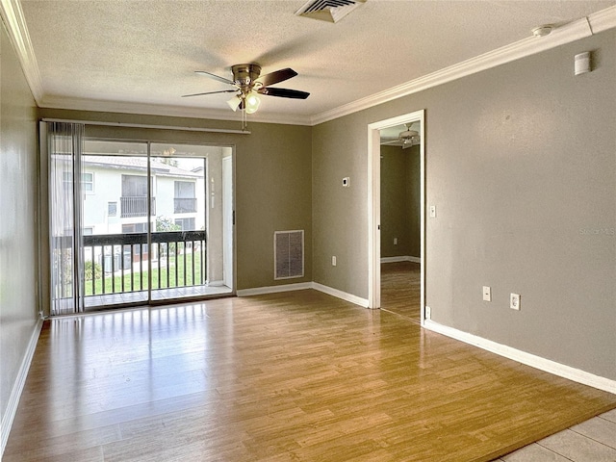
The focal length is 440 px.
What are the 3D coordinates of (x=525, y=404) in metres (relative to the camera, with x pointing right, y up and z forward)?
(1.36, -1.09, 2.75)

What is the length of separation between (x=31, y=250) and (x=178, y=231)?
185 cm

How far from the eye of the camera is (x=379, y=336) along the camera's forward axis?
4188mm

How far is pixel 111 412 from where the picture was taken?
8.86 ft

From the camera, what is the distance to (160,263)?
5629mm

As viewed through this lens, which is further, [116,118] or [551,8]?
[116,118]

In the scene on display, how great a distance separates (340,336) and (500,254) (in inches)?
63.9

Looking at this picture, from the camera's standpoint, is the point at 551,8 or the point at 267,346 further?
the point at 267,346

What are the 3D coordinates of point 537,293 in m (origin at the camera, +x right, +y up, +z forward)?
(1.76, -0.48, 3.36)

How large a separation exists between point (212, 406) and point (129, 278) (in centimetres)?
329

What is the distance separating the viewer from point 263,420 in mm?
2594

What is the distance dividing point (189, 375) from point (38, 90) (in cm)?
334

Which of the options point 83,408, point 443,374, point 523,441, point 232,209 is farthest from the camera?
point 232,209

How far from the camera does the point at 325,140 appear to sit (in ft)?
20.1

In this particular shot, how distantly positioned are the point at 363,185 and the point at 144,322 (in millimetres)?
2964

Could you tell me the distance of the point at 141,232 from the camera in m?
5.48

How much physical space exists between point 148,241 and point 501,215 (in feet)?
13.4

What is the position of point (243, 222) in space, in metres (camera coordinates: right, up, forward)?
(-0.89, 0.11, 6.02)

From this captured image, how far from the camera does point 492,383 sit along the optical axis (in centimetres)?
308

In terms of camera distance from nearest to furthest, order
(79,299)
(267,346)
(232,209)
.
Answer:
(267,346) → (79,299) → (232,209)

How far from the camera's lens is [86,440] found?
93.5 inches

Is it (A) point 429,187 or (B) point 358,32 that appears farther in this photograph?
(A) point 429,187

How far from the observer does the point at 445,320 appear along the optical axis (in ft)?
13.9
